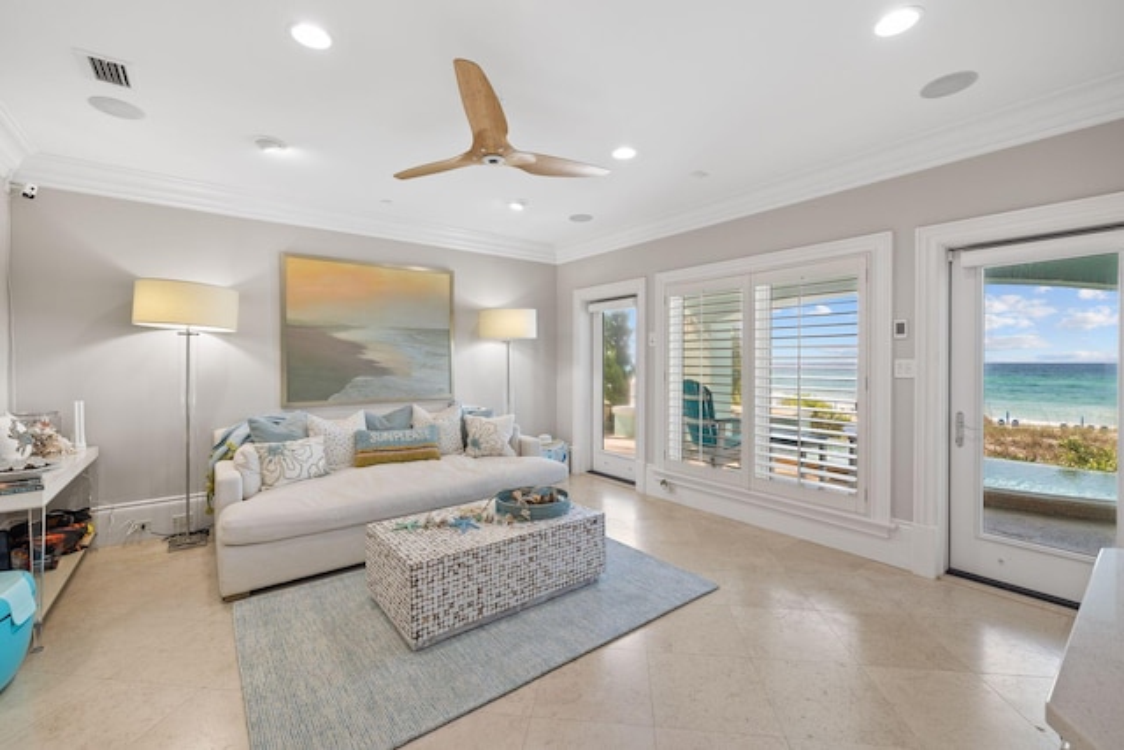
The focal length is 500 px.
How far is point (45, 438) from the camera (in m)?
2.911
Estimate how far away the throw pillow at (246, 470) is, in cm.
318.6
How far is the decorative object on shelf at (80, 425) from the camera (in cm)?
333.0
